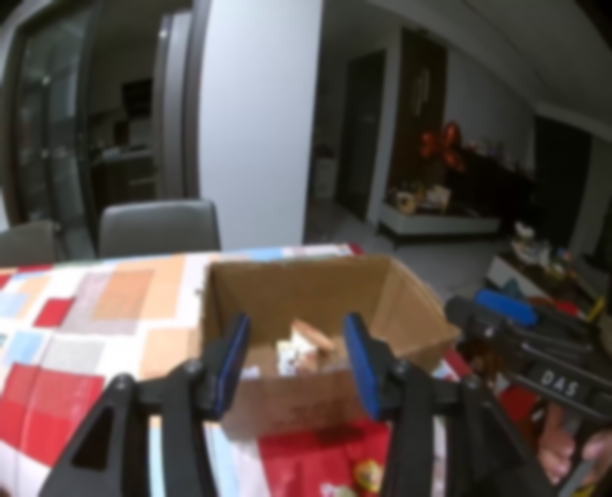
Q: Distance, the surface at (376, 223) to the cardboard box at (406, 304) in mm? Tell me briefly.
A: The distance is about 2515 millimetres.
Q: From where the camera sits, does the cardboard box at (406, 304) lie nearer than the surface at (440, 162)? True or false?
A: true
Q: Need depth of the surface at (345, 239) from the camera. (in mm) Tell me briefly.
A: Roughly 2447 millimetres from the viewpoint.
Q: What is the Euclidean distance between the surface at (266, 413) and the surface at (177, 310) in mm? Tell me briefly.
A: Close to 289 millimetres.
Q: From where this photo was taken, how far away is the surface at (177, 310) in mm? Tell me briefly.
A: Approximately 391 millimetres.
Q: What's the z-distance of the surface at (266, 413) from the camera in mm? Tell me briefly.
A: The depth is 178 millimetres.
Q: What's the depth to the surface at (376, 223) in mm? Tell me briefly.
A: Maybe 2691 millimetres.
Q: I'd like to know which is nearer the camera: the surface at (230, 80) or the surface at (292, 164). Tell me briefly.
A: The surface at (230, 80).
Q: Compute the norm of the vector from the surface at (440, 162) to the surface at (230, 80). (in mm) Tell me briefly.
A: Close to 2261 millimetres.
